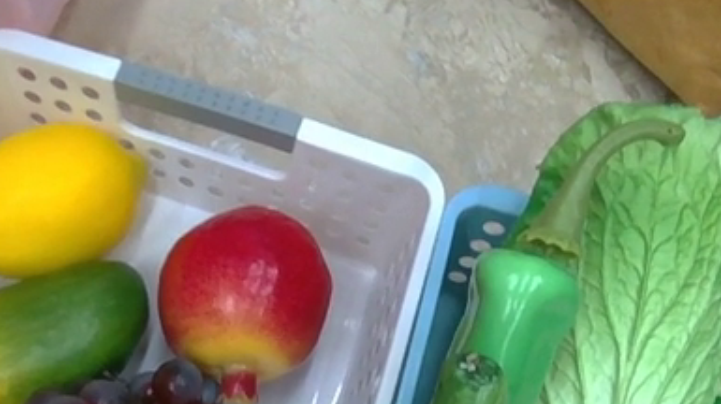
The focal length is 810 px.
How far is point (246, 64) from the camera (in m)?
0.437
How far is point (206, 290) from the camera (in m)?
0.316
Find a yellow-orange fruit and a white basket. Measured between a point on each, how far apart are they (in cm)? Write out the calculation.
Yellow-orange fruit: at (38, 199), depth ≈ 33.5 cm
White basket: at (205, 105), depth ≈ 33.0 cm
Difference across the image ≈ 7.9 cm
Depth difference = 33.5 − 33.0 = 0.5 cm
Distance = √(difference across the image² + depth difference²) = √(7.9² + 0.5²) = 7.9 cm
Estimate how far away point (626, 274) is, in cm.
25.0
